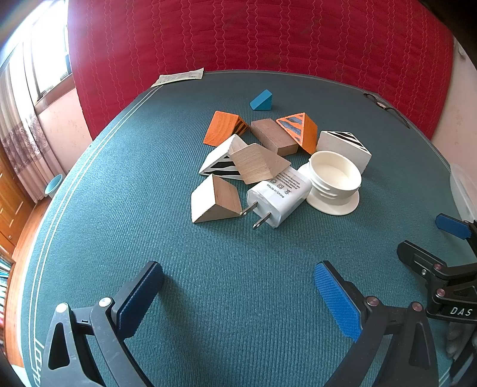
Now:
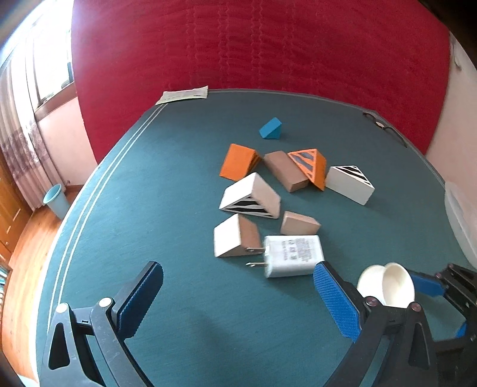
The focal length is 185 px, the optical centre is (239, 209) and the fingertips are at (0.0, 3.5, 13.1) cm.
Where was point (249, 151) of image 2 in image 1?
[233, 116]
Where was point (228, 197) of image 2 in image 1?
[207, 161]
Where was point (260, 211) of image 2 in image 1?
[239, 174]
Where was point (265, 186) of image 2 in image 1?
[245, 146]
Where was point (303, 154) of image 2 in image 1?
[291, 119]
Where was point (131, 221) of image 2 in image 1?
[110, 191]
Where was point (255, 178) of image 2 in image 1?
[235, 139]
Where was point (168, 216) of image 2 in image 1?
[146, 183]
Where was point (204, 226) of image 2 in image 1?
[181, 190]
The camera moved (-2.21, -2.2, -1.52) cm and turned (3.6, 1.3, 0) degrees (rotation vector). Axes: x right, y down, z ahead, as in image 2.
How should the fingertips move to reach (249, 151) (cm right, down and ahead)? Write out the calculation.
Match in image 1: (233, 116)
Lens distortion: too large to triangulate
Estimated depth ≈ 19.9 cm
Right of the camera ≈ 1.1 cm
Down from the camera ≈ -6.6 cm
From the fingertips = (right, down, depth) - fingertips = (1.1, -6.6, 19.9) - (0.0, 3.5, 13.1) = (1.1, -10.1, 6.8) cm
Between the fingers? no
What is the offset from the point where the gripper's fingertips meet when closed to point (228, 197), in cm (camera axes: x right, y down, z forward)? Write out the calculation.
Match in image 1: (207, 161)
Lens distortion: small
Corrected for the turn = (207, 161) rotated by (-3.6, -1.3, 0) degrees = (203, 173)
Shift in x = 203 - 228 = -25 px
Pixels from centre = 203 - 239 = -36 px
Depth = (focal length · move right - pixels from centre · move ahead) / shift = (185 · (-2.21) - (-36) · (-1.52)) / (-25) = (-408.85 - 54.72) / (-25) = -463.57 / (-25) = 18.5 cm
Right of the camera = (x - centre x) · depth / focal length = (228 - 239) · 18.5 / 185 = -1.1 cm
Down from the camera = (y - centre y) · depth / focal length = (197 - 209) · 18.5 / 185 = -1.2 cm
From the fingertips = (right, down, depth) - fingertips = (-1.1, -1.2, 18.5) - (0.0, 3.5, 13.1) = (-1.1, -4.7, 5.4) cm
Between the fingers? no
